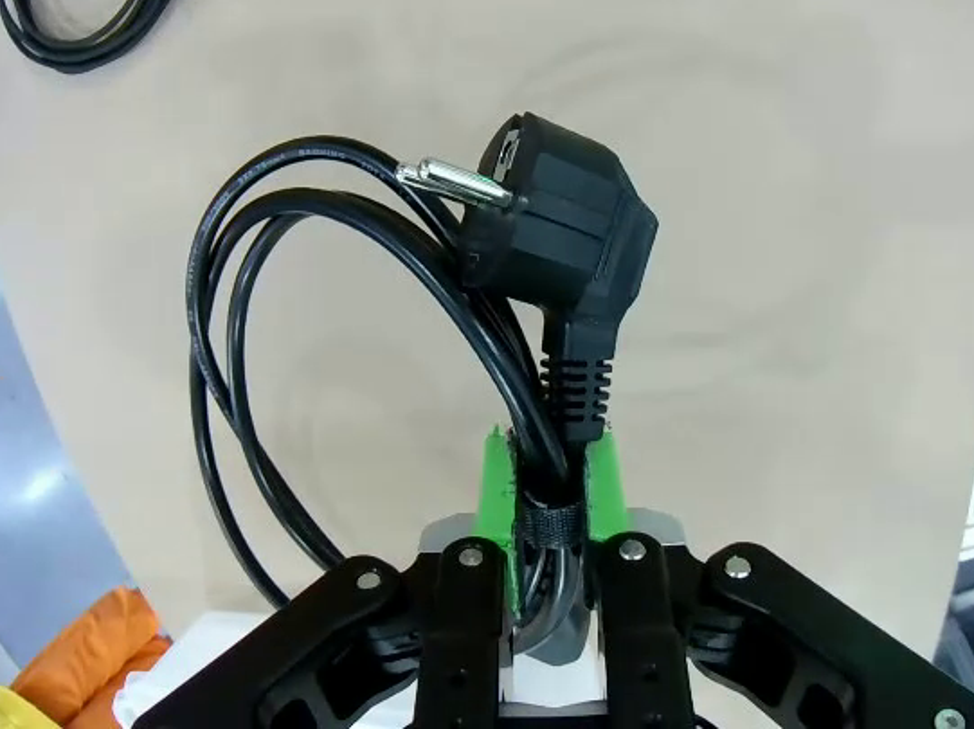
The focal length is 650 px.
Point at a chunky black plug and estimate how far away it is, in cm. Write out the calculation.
Pixel: (560, 243)
Endpoints: (519, 300), (652, 214)
Apparent size = √((652 − 519)² + (300 − 214)²) = 158 px
Real size ≈ 3.2 cm
Distance from the camera = focal length × real size ÷ apparent size = 650 × 3.2 ÷ 158 = 13.2 cm
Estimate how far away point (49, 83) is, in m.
0.281
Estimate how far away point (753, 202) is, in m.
0.284
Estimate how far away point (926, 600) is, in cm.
36.2
